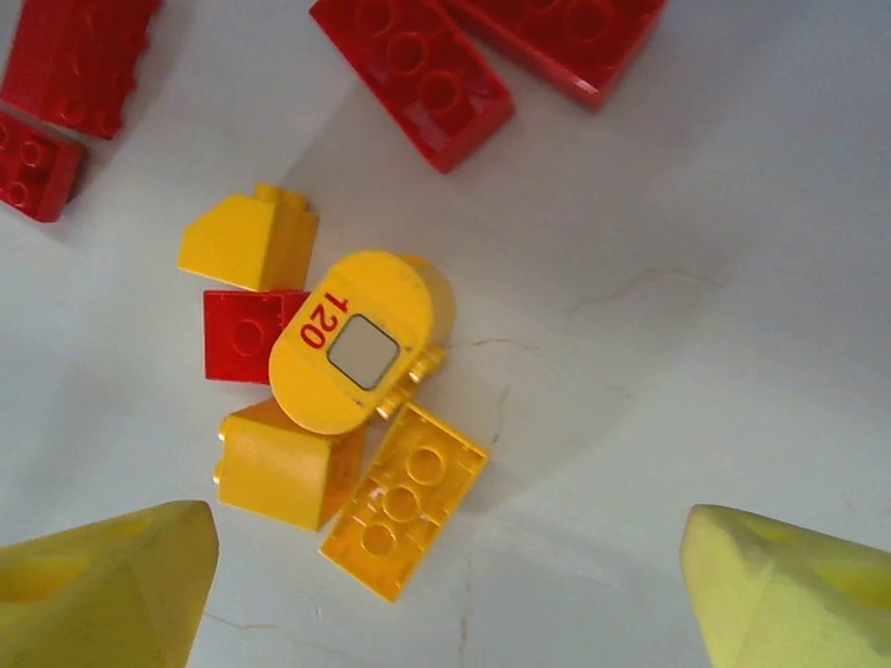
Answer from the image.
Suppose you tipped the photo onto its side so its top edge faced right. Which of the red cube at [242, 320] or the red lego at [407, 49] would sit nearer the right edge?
The red lego.
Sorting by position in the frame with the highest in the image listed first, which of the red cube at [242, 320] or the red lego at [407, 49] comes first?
The red lego.
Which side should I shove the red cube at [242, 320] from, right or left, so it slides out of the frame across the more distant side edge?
Left.
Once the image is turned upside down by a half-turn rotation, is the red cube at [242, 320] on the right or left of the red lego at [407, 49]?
Right.
